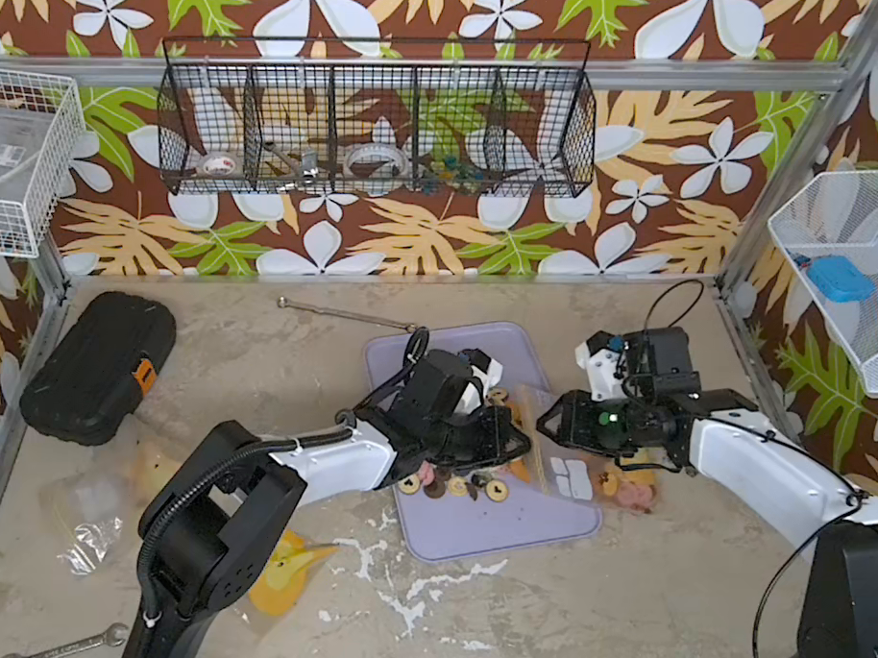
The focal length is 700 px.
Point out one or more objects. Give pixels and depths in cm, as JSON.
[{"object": "ziploc bag with yellow cookies", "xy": [77, 505], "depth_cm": 92.6}, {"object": "blue object in basket", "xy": [837, 278], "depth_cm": 86.5}, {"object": "black wire basket", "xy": [476, 117], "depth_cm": 98.8}, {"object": "black hard case", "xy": [107, 360], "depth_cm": 103.8}]
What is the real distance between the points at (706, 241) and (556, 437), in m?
0.590
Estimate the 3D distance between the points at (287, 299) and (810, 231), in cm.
81.7
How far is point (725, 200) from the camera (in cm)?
114.5
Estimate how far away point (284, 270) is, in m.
1.269
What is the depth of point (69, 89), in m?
0.923
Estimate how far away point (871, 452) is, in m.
0.927
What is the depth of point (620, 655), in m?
0.843
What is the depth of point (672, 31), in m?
0.923
